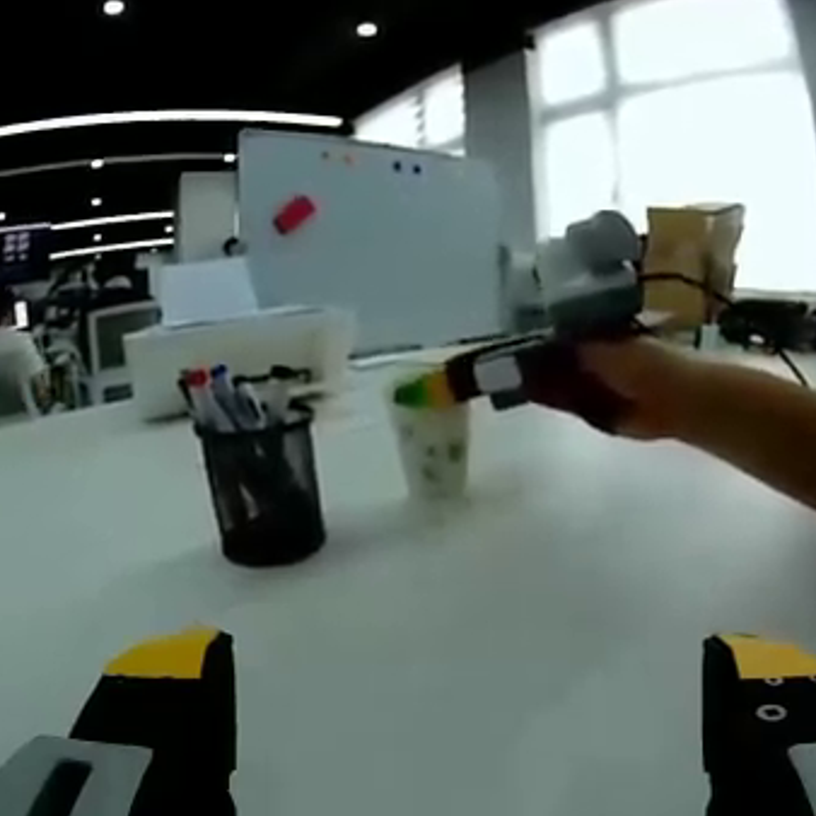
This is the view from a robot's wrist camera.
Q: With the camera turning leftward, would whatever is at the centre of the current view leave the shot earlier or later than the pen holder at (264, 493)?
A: earlier
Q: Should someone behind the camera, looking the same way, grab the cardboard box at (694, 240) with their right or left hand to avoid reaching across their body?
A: right
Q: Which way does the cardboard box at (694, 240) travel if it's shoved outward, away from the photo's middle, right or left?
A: right
